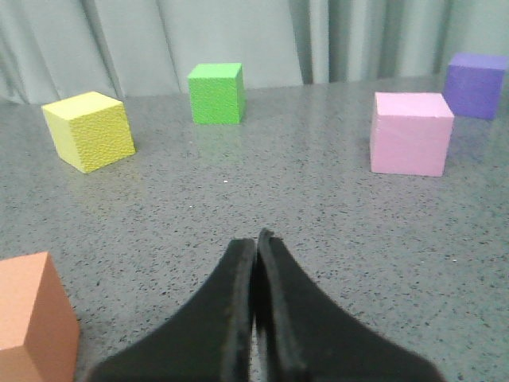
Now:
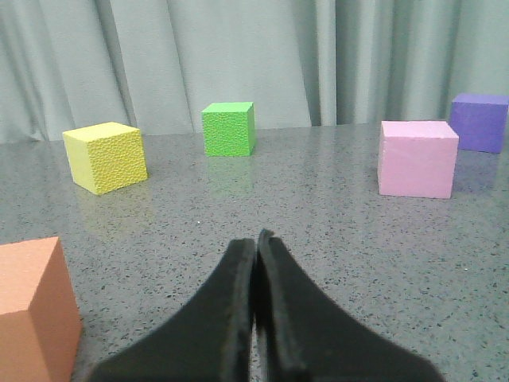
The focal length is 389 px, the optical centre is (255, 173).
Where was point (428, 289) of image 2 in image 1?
[417, 283]
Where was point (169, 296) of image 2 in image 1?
[164, 293]
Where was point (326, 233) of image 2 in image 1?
[318, 219]
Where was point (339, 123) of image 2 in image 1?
[331, 81]
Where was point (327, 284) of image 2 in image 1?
[319, 278]
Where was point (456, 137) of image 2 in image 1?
[451, 115]
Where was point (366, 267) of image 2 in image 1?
[357, 258]
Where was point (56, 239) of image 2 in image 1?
[45, 254]
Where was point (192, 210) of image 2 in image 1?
[183, 192]
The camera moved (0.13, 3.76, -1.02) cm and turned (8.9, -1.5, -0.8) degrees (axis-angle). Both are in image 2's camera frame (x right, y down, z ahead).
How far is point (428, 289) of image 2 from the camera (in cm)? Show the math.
Same point in image 1: (417, 283)
Lens distortion: small
With the camera's turn undone = (417, 283) rotated by (-8.9, 1.5, 0.8) degrees = (437, 356)
Parallax in y = 356 - 289 = 67 px
Pixels from centre = 356 - 173 = 183 px
Depth = (focal length · move down - pixels from centre · move ahead) / parallax = (389 · 3.76 - 183 · (-1.02)) / 67 = (1462.64 - (-186.66)) / 67 = 1649.3 / 67 = 24.6 cm
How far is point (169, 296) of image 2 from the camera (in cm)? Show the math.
Same point in image 1: (164, 293)
Lens distortion: small
With the camera's turn undone = (164, 293) rotated by (-8.9, 1.5, 0.8) degrees = (167, 361)
Parallax in y = 361 - 296 = 65 px
Pixels from centre = 361 - 173 = 188 px
Depth = (focal length · move down - pixels from centre · move ahead) / parallax = (389 · 3.76 - 188 · (-1.02)) / 65 = (1462.64 - (-191.76)) / 65 = 1654.4 / 65 = 25.5 cm
